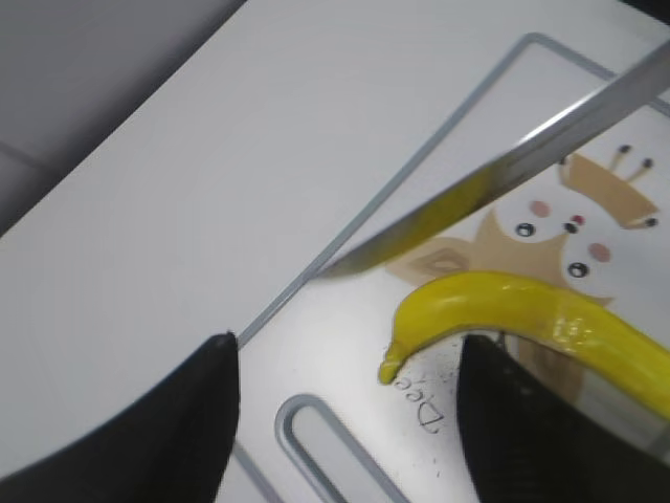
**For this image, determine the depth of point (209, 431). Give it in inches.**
4 inches.

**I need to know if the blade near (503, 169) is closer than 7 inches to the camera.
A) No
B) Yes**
A

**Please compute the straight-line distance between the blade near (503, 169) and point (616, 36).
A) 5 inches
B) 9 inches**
A

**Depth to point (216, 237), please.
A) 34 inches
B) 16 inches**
B

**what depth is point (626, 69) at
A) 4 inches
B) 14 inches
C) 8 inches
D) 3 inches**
B

